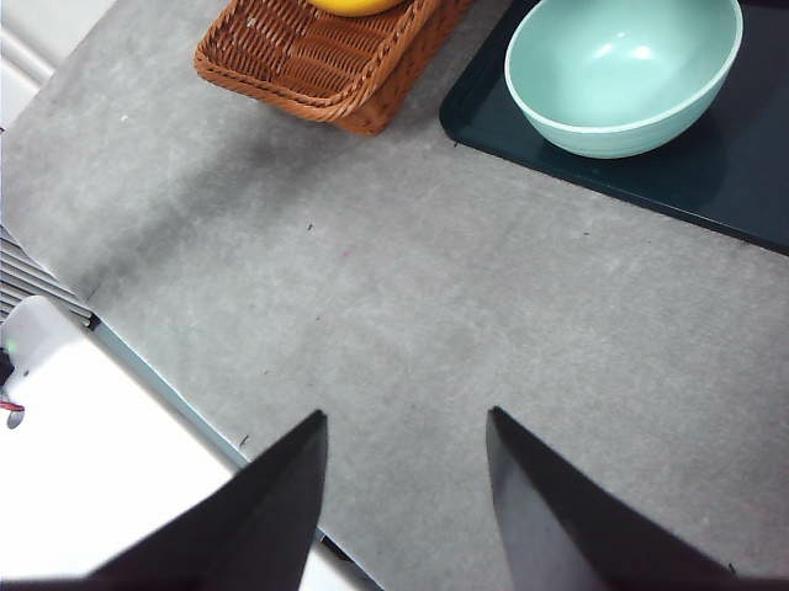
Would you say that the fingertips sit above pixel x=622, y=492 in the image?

Yes.

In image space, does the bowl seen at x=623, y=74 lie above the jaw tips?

Yes.

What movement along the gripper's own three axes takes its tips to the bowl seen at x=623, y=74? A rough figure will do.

14 cm to the right, 7 cm up, 28 cm forward.

